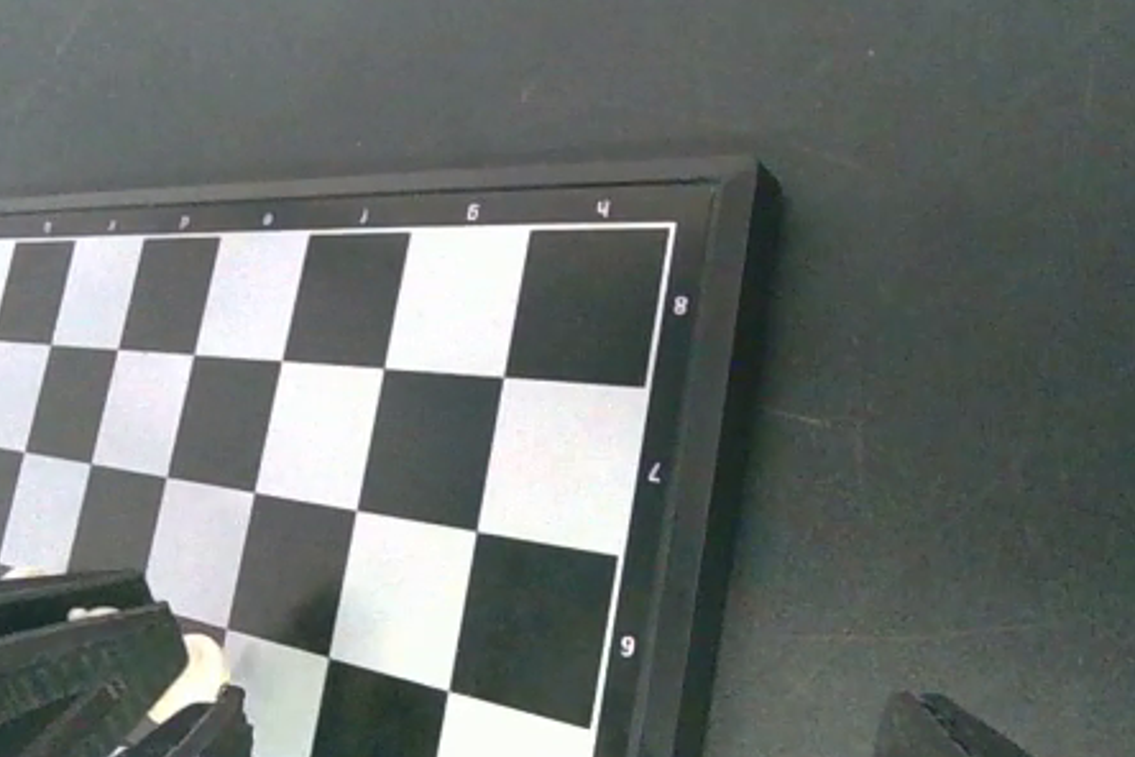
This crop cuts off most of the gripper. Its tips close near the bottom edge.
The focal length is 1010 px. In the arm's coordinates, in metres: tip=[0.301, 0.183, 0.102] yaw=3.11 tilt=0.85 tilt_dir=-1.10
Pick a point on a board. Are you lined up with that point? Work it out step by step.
Board: at (402, 425)
Spot straight below the gripper: (821, 717)
Error right in the image ≈ -0.080 m
Error up in the image ≈ 0.059 m
Image right, in the arm's axes = (cos(yaw), sin(yaw)) = (cos(3.11), sin(3.11)) = (-1.000, 0.032)
Image up, in the arm's axes = (-sin(yaw), cos(yaw)) = (-0.032, -1.000)
Move = error right × image right + error up × image up = -0.080 × (-1.000, 0.032) + 0.059 × (-0.032, -1.000) = (0.078, -0.062) m
New position = tip + move = (0.301, 0.183) + (0.078, -0.062) = (0.379, 0.121) m
Length of the move = √(0.078² + (-0.062)²) = 0.100 m
Lined up (within 0.02 m)? 0.100 ≥ 0.02, so no
